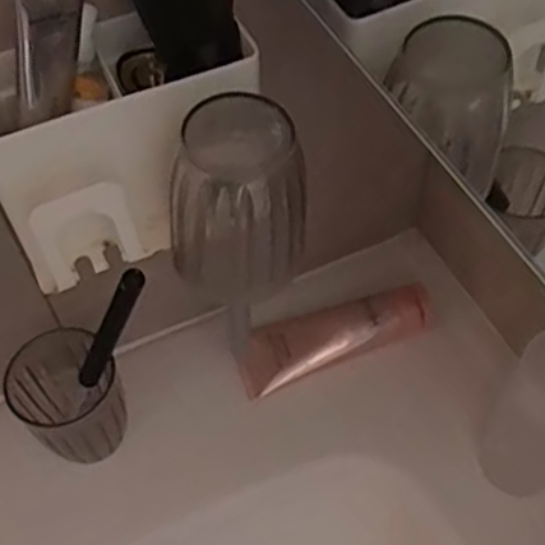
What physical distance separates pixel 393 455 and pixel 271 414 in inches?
3.86

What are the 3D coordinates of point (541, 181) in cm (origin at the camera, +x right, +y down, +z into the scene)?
(21.7, -7.3, 60.7)

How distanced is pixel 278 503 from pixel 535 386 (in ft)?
0.721

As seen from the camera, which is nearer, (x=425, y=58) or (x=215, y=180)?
(x=215, y=180)

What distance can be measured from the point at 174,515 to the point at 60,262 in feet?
0.757

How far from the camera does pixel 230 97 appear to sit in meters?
0.347

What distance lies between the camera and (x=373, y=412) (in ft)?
1.876

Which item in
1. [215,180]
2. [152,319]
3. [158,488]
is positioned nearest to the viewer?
[215,180]

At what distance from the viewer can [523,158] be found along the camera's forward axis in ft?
1.987

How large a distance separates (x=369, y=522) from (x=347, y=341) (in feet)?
0.450

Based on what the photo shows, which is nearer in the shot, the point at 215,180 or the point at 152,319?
the point at 215,180

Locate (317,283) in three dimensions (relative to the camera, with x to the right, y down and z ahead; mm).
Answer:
(39, 10, 649)

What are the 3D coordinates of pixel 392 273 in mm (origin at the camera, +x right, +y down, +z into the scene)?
(109, 1, 680)

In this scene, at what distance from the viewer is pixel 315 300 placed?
0.656m

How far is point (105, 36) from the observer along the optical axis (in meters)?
0.388

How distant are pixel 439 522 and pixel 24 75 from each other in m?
0.434

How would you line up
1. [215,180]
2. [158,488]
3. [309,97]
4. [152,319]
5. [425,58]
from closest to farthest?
[215,180], [425,58], [309,97], [158,488], [152,319]

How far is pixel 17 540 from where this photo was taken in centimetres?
51.7

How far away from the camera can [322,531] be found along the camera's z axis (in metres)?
0.563

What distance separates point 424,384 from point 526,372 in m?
0.145

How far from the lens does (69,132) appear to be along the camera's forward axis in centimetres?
35.1

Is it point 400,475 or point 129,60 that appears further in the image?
point 400,475

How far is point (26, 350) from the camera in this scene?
0.517m
